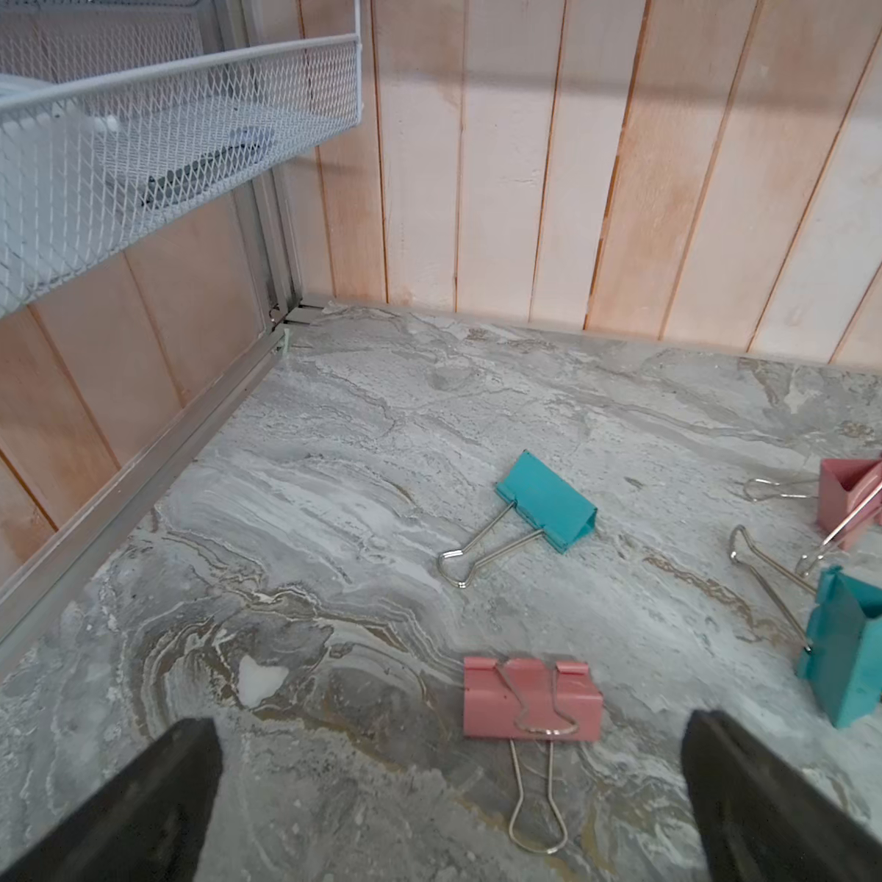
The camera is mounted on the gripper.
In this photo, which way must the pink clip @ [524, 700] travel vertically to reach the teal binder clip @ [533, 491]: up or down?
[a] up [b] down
a
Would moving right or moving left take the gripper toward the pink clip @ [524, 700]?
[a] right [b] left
a
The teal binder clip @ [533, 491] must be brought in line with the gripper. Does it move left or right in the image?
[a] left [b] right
a
